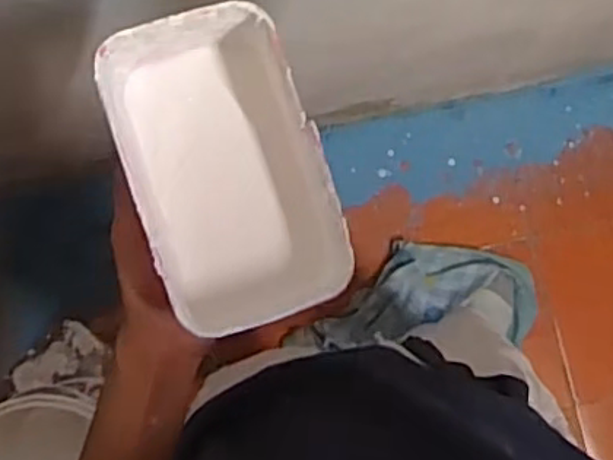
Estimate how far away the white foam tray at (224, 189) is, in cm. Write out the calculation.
Edge pixels: (177, 14), (276, 322)
Physical span ≈ 20.0 cm
Span in the image = √((276 − 177)² + (322 − 14)²) = 324 px
Focal length ≈ 820 px
Distance from the camera = focal length × physical span / span in the image = 820 × 20.0 / 324 = 50.6 cm
